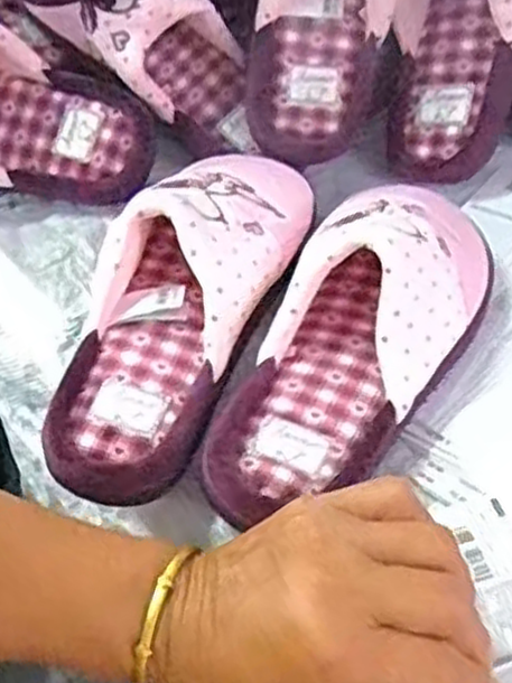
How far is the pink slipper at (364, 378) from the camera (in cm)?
42.4
